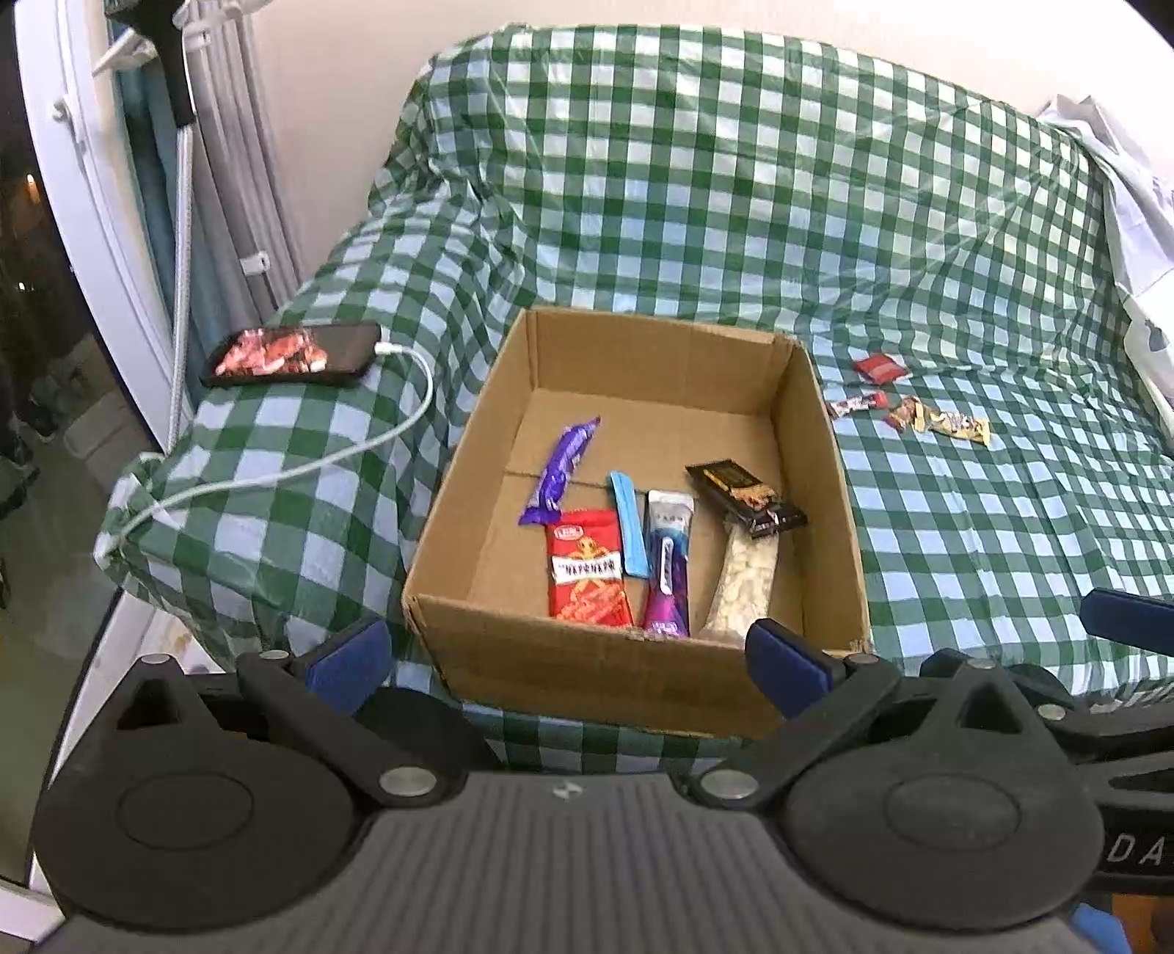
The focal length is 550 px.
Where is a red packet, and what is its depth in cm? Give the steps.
Location: (585, 548)
Endpoints: (551, 570), (621, 567)
Size in the image = sqrt((621 - 551)^2 + (570 - 567)^2) = 70 px
True size: about 5.4 cm
Distance from the camera = focal length * true size / size in the image = 550 * 5.4 / 70 = 42.4 cm
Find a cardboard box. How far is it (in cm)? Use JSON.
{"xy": [679, 392], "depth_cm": 56.4}
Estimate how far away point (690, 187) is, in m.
0.679
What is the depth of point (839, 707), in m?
0.075
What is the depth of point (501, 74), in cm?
60.6
